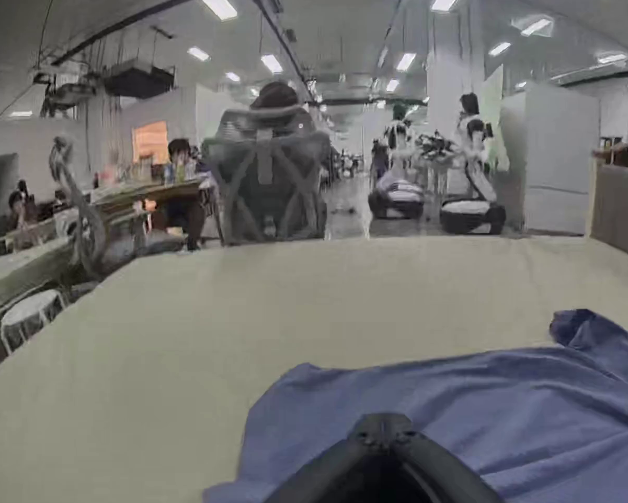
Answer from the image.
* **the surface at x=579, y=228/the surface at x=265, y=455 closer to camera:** The surface at x=265, y=455
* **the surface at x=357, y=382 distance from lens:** 33.9cm
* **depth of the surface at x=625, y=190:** 69.4cm
